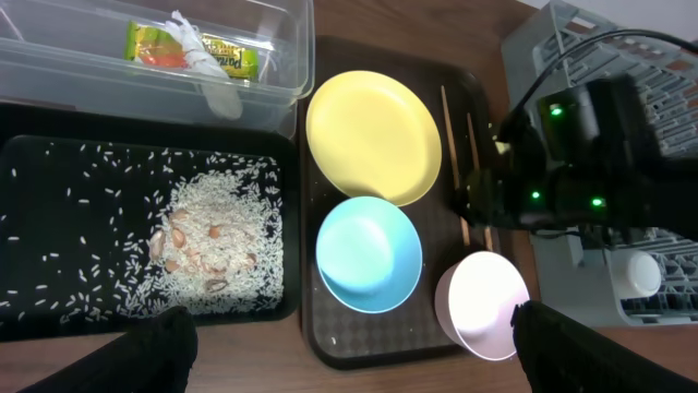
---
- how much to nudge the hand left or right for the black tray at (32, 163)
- 28.4 centimetres left
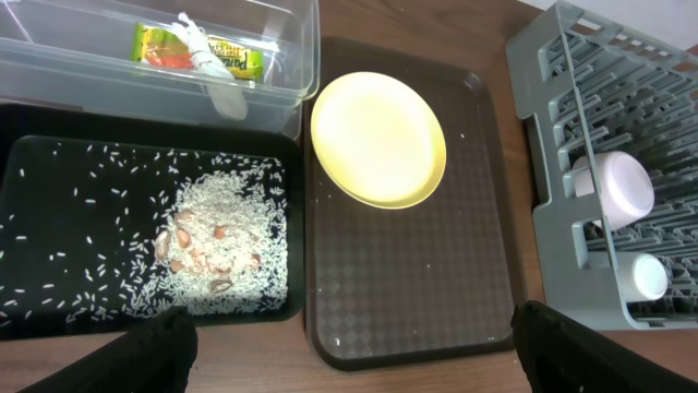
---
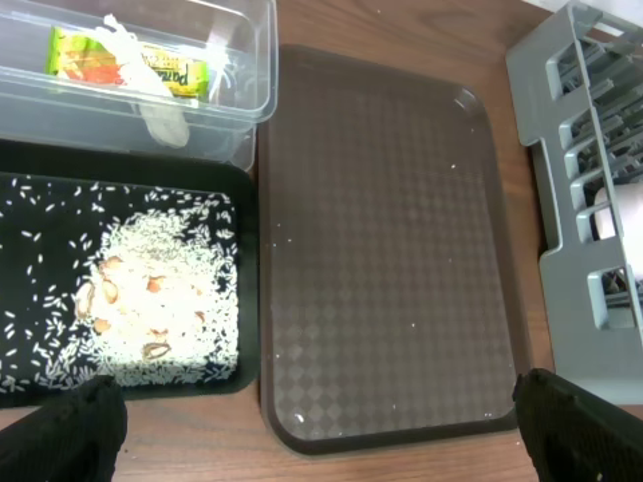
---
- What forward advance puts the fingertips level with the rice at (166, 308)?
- about 22.1 centimetres
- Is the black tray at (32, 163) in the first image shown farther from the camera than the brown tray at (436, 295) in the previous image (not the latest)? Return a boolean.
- false
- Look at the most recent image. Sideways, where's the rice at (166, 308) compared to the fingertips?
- 12.1 centimetres left
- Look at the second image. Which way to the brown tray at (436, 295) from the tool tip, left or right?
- right
